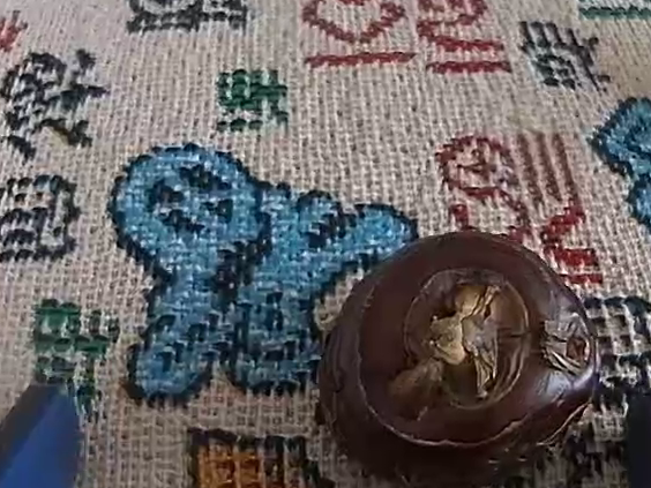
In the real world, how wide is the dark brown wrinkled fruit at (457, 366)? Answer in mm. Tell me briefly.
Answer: Maybe 41 mm.
